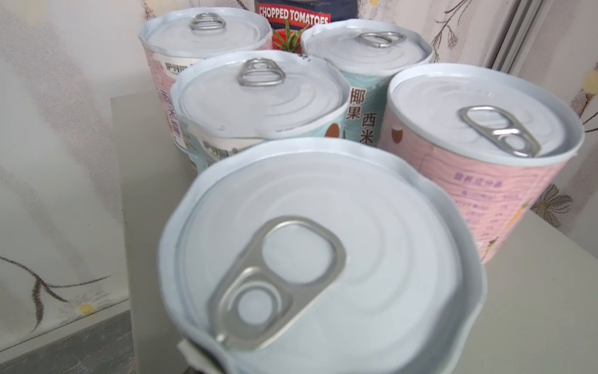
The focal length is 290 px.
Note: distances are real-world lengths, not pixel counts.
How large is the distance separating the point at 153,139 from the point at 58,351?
1.434 ft

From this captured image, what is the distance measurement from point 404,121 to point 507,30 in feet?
2.231

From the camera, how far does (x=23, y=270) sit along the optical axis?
408 millimetres

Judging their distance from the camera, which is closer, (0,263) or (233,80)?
(233,80)

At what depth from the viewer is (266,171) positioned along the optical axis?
3.64 inches

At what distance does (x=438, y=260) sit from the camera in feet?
0.230

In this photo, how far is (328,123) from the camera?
110 millimetres

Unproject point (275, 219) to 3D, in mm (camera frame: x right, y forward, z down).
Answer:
(-6, 77, 8)

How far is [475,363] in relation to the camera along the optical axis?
103 millimetres

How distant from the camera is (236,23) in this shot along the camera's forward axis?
0.612 feet

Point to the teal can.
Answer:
(316, 267)

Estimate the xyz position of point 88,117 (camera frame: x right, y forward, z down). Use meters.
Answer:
(-0.247, 0.353, -0.075)

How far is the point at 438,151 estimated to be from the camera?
0.102m

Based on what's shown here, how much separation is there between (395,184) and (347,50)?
0.101 meters

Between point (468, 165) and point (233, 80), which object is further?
point (233, 80)

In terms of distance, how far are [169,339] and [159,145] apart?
0.131m

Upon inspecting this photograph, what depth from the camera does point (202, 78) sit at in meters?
0.134

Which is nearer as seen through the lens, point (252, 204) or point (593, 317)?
point (252, 204)
